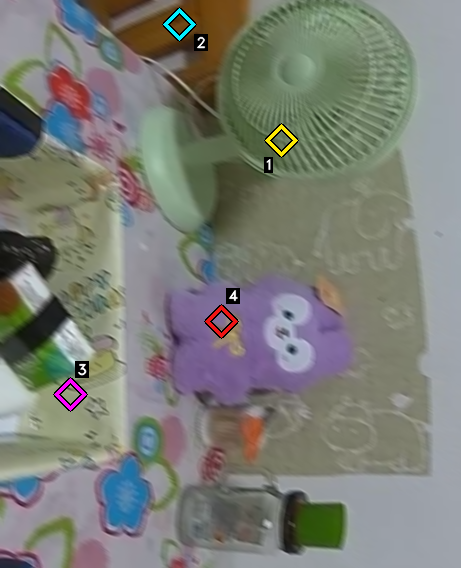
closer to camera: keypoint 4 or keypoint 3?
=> keypoint 3
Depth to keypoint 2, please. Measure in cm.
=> 77.8
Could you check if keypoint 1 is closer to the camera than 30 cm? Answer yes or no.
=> no
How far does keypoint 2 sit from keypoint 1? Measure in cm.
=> 46.0
